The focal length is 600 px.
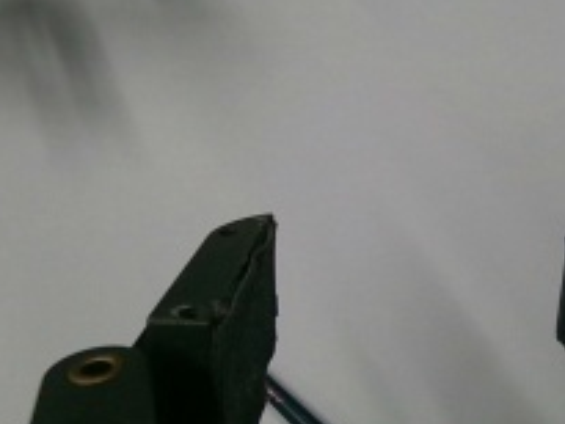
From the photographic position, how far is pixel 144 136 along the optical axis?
287mm

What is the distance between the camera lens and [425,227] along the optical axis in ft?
0.708

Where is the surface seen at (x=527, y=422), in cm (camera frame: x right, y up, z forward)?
(7.2, -6.2, 16.7)

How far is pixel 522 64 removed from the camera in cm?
24.8

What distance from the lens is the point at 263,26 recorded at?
12.33 inches

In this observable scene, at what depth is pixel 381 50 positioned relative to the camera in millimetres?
278

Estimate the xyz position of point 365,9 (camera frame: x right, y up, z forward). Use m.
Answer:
(0.042, 0.102, 0.299)

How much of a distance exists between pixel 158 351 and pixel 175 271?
0.549 feet

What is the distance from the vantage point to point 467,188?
22.0 cm

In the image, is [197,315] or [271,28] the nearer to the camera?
[197,315]

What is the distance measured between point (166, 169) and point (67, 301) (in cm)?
6.8

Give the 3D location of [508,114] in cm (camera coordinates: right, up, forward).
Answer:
(9.2, 4.0, 23.5)

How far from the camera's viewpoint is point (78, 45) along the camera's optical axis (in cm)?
34.7

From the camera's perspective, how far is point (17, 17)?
1.248 feet

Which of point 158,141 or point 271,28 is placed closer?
point 158,141

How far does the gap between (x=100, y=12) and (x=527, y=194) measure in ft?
0.880

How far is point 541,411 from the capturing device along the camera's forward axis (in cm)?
16.8

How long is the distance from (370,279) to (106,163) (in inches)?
5.52

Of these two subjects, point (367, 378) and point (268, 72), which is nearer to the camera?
point (367, 378)

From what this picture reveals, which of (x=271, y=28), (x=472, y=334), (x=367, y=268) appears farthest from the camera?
(x=271, y=28)

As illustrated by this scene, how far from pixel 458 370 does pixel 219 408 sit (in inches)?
5.09

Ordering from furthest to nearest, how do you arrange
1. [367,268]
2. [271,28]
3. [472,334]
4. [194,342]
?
[271,28]
[367,268]
[472,334]
[194,342]

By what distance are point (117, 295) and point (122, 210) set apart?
4.2cm
